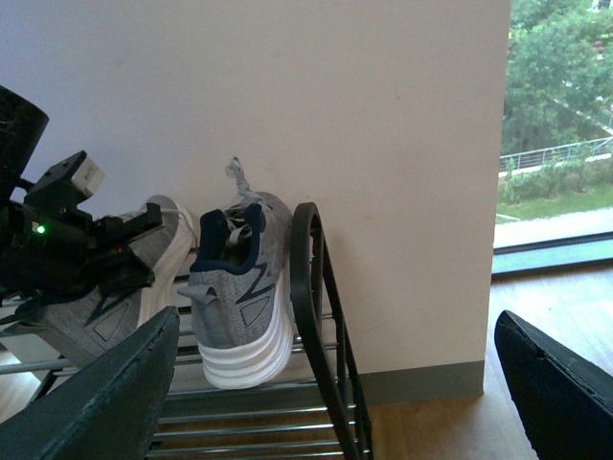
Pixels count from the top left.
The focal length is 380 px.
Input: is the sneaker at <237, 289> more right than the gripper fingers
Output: no
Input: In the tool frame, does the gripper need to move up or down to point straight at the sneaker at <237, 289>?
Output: down
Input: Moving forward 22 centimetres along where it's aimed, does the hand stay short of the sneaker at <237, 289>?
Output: no
